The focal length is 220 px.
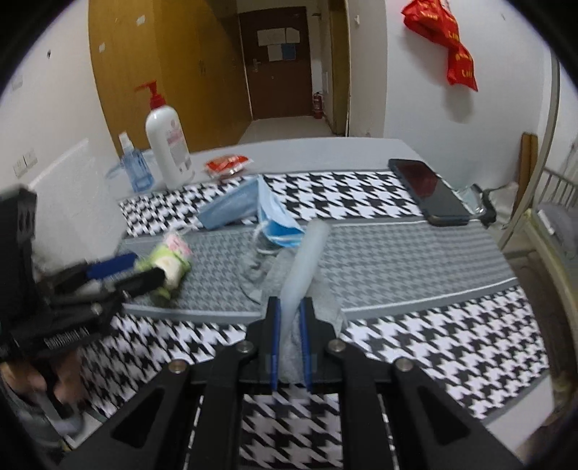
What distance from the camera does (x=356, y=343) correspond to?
15.4 cm

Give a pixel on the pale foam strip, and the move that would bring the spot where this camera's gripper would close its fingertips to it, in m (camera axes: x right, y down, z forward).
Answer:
[305,264], offset (0.009, -0.026, 0.003)

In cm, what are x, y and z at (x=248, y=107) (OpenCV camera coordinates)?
(-67.4, -226.4, 307.2)

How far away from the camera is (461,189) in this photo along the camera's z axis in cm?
121.3

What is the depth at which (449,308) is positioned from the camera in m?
0.160

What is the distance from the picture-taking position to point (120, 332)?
0.167 meters

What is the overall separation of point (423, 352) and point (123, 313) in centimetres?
29.3

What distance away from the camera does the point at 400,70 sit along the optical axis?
0.788 meters

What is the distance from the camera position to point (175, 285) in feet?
0.609

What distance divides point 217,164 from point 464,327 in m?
0.408

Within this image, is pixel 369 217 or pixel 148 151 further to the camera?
pixel 148 151

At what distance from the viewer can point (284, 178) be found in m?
0.330

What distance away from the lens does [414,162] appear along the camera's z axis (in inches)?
12.93

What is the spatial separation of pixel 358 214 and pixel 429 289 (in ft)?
0.406

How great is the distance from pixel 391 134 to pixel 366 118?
1.116 ft

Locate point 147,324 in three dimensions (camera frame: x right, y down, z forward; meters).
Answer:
(-0.139, 0.077, 0.175)

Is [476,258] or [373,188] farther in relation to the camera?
[373,188]

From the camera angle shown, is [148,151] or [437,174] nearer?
[437,174]
